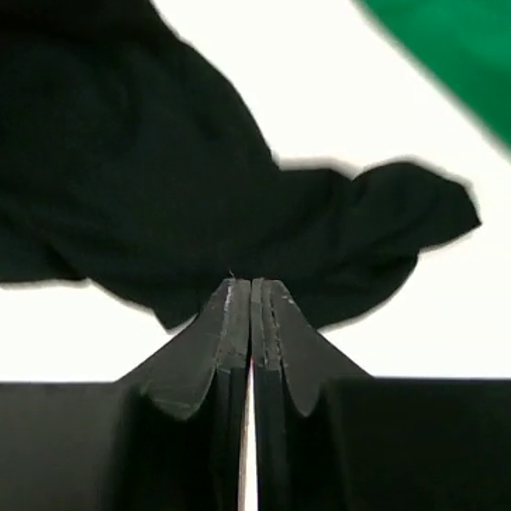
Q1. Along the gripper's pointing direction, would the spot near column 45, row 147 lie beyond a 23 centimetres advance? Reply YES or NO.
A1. NO

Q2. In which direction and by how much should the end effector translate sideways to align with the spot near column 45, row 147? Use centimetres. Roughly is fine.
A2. left by 11

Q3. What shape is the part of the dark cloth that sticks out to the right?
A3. An irregular, rounded lobe

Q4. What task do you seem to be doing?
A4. I seem to be handling a piece of dark cloth on a white surface, perhaps to pick it up or fold it.

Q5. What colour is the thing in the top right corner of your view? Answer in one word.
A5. Green

